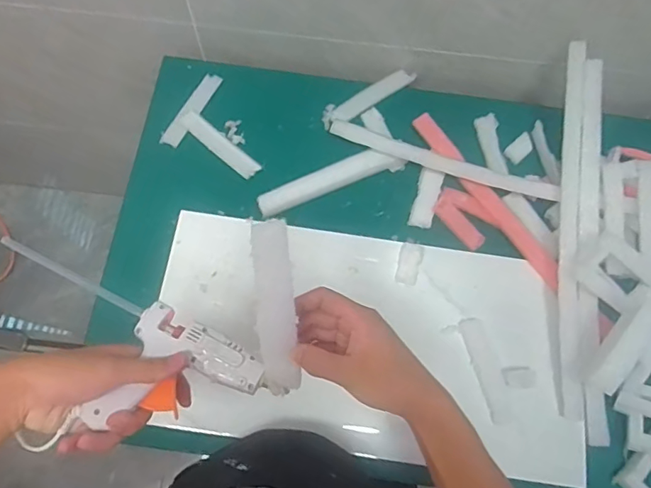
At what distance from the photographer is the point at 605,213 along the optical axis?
2.296 ft

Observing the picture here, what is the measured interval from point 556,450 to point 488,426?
0.303 feet

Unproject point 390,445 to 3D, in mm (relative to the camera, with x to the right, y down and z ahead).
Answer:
(87, 271, 688)

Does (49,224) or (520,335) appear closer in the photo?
(520,335)

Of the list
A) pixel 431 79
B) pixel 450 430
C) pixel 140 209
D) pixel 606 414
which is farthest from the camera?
pixel 431 79

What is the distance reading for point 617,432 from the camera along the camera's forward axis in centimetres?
67.8

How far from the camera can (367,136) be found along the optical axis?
0.778 meters

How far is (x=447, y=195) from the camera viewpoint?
30.63 inches

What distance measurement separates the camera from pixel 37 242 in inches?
62.29

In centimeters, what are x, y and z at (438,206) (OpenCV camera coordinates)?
(17.1, -5.7, 77.6)

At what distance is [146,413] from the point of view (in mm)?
416

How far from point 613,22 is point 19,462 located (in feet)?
5.309

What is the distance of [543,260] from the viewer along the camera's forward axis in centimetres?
74.6

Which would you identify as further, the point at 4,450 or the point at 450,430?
the point at 4,450

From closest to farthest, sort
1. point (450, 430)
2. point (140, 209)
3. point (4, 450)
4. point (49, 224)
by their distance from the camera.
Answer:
1. point (450, 430)
2. point (140, 209)
3. point (4, 450)
4. point (49, 224)

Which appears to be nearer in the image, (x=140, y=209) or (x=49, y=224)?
(x=140, y=209)

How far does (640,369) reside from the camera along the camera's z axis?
0.675 metres

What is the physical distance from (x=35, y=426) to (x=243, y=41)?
2.174ft

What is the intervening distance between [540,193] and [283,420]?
0.487m

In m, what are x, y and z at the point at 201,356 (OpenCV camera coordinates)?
(-0.105, 0.095, 0.431)

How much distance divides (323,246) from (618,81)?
0.527 meters

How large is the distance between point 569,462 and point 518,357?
5.84 inches

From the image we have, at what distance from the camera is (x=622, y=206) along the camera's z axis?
2.273 feet
